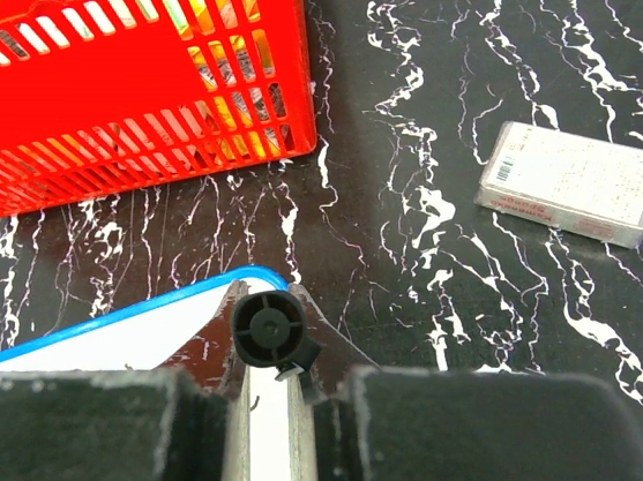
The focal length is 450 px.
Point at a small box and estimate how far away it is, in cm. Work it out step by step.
Position in the image: (572, 182)
Opposite edges: (557, 226), (579, 136)
Size in pixels = √((579 - 557)² + (226 - 136)²) = 93 px
Actual size ≈ 7.1 cm
Distance from the camera = focal length · actual size / size in pixels = 450 · 7.1 / 93 = 34.4 cm
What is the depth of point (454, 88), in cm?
42.5
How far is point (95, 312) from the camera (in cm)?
41.9
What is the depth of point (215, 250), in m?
0.414
